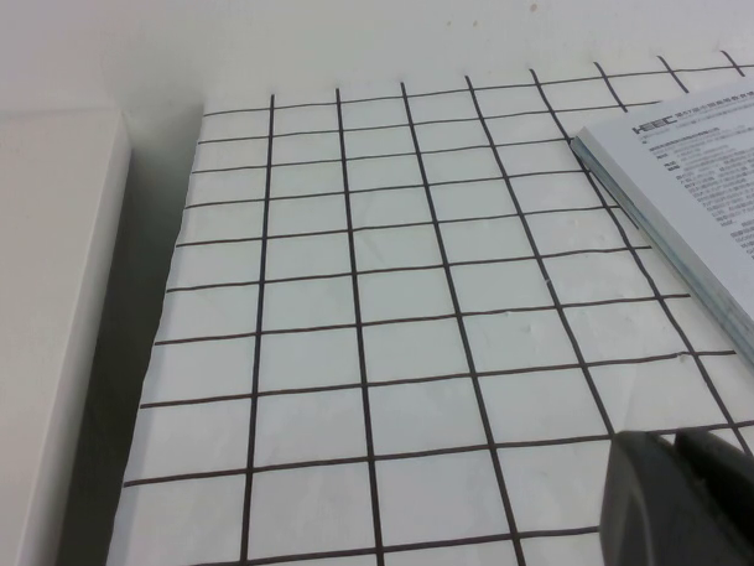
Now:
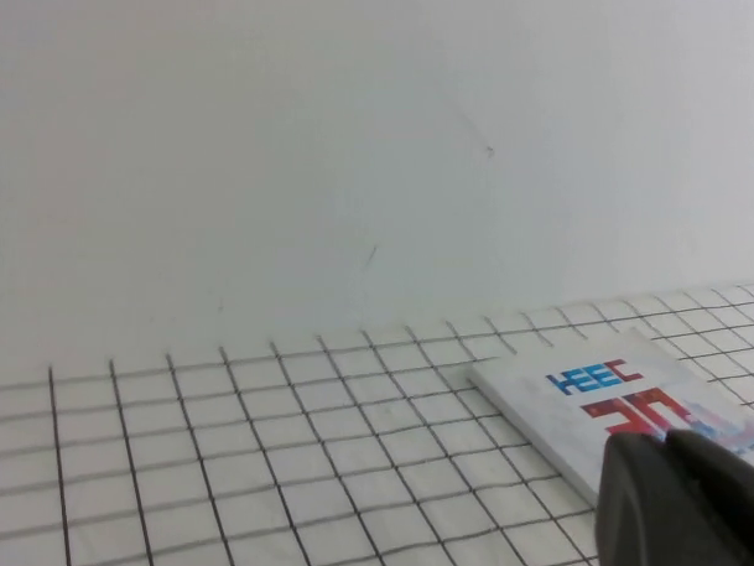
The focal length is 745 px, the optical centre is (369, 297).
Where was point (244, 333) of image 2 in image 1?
[568, 65]
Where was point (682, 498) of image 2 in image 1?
on the gripper
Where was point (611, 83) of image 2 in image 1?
out of view
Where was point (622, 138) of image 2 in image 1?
out of view
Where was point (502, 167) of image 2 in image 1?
out of view
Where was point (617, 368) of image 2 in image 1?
out of view
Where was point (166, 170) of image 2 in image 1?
out of view
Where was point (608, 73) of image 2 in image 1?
out of view
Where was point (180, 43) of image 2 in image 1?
out of view
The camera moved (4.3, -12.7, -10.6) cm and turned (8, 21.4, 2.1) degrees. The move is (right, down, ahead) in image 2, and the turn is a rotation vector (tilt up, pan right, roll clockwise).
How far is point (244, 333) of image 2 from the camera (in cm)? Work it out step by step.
Same point in image 1: (568, 65)
Lens distortion: small
Corrected for the turn = (568, 65) rotated by (-8, -21.4, -2.1) degrees = (276, 179)
Shift in y = 179 − 333 = -154 px
Pixels from centre = 179 − 297 = -118 px
Depth = (focal length × move down − pixels from centre × move ahead) ÷ shift = (745 × (-12.7) − (-118) × (-10.6)) ÷ (-154) = (-9461.5 − 1250.8) ÷ (-154) = -10712.3 ÷ (-154) = 69.6 cm
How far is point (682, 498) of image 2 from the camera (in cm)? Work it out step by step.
Same point in image 1: it moves with the camera, so can't triangulate
Depth by eye ≈ 8.9 cm
